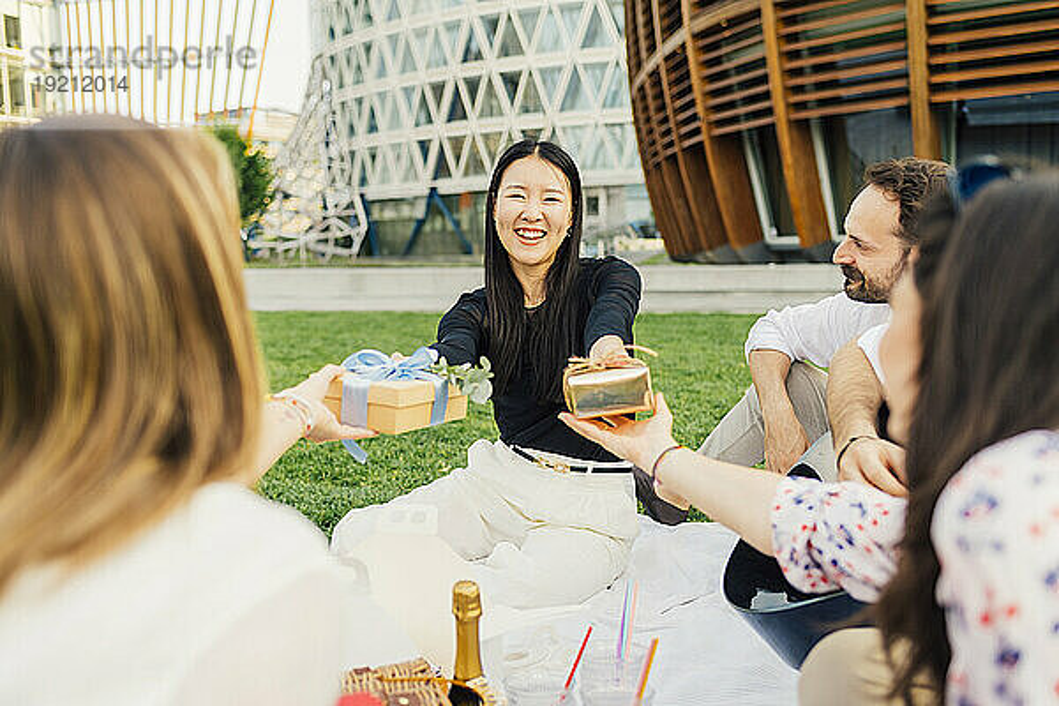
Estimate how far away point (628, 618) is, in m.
2.066
